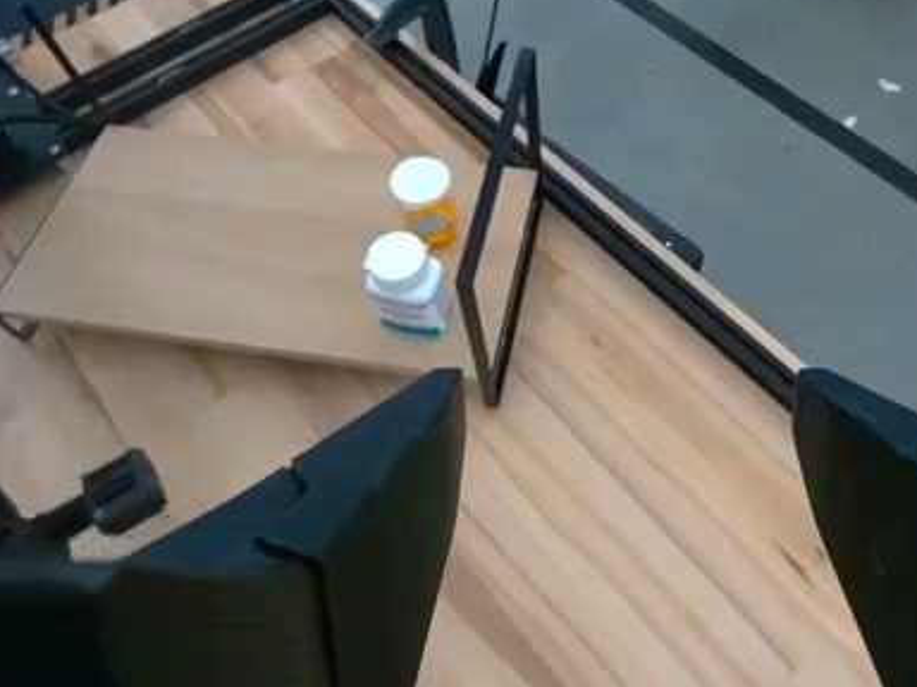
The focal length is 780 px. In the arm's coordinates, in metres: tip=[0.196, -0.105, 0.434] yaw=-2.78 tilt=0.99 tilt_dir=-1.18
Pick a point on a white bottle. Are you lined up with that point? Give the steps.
White bottle: at (404, 270)
Where the gripper would land if lowered straight down: below the picture
Error right in the picture ≈ -0.132 m
Error up in the picture ≈ 0.247 m
Picture right, in the arm's axes = (cos(yaw), sin(yaw)) = (cos(-2.78), sin(-2.78)) = (-0.935, -0.354)
Picture up, in the arm's axes = (-sin(yaw), cos(yaw)) = (0.354, -0.935)
Move = error right × picture right + error up × picture up = -0.132 × (-0.935, -0.354) + 0.247 × (0.354, -0.935) = (0.211, -0.184) m
New position = tip + move = (0.196, -0.105) + (0.211, -0.184) = (0.407, -0.289) m
Length of the move = √(0.211² + (-0.184)²) = 0.280 m
Lined up (within 0.02 m)? 0.280 ≥ 0.02, so no
